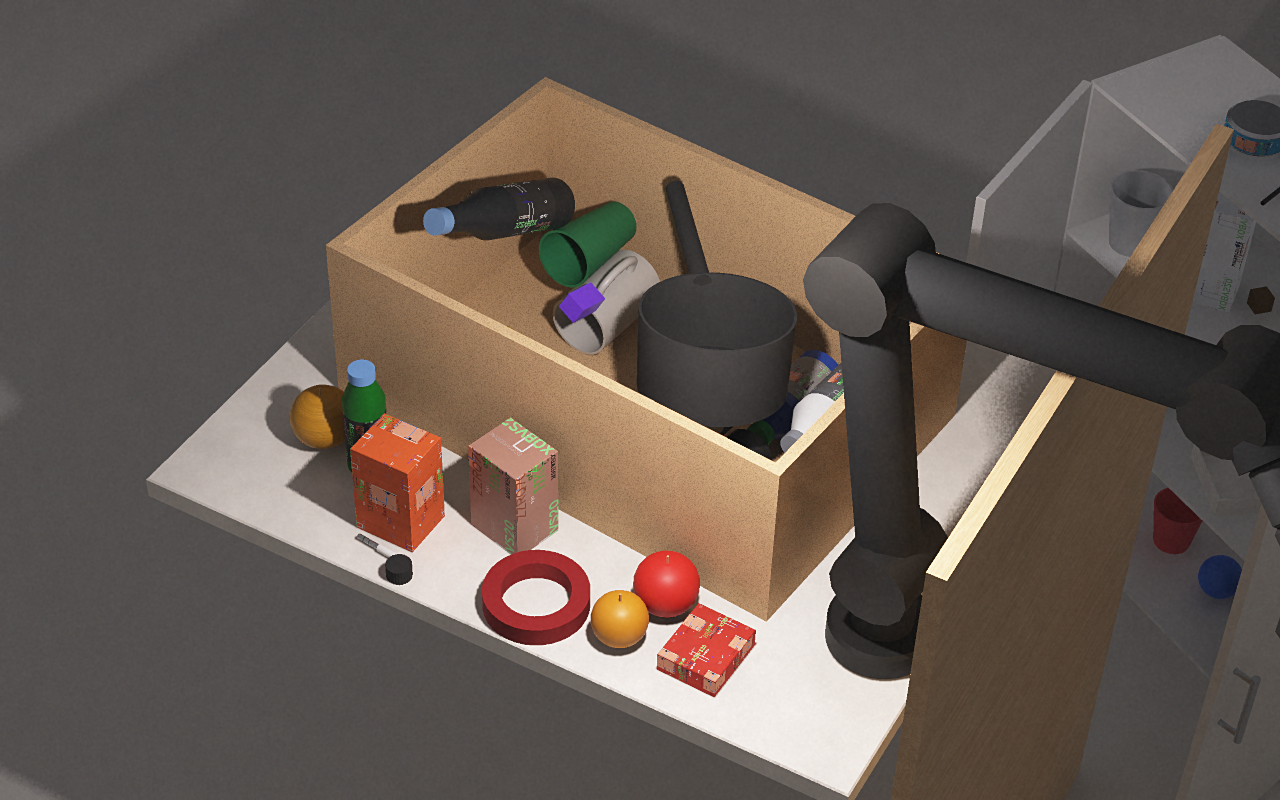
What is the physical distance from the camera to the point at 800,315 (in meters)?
2.802

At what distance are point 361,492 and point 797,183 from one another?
190.7cm

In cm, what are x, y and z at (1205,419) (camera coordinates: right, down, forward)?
(52.0, 1.8, 217.4)

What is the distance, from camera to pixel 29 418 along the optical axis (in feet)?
12.511

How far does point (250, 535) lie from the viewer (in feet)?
8.587

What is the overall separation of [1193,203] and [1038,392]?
365 millimetres

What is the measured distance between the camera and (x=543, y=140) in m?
2.890

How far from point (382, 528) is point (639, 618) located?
12.54 inches

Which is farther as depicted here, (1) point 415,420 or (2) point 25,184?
(2) point 25,184

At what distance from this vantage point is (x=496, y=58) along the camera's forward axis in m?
4.570

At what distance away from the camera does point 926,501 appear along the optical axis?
8.714 ft

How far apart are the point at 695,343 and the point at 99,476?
1.427 m

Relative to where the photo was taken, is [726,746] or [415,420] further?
[415,420]

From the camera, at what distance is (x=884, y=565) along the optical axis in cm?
236.4

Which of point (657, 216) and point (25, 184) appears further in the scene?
point (25, 184)

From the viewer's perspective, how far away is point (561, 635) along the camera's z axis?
2.488 m

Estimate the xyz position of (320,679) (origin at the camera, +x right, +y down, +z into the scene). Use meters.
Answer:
(-0.464, 0.406, 3.431)
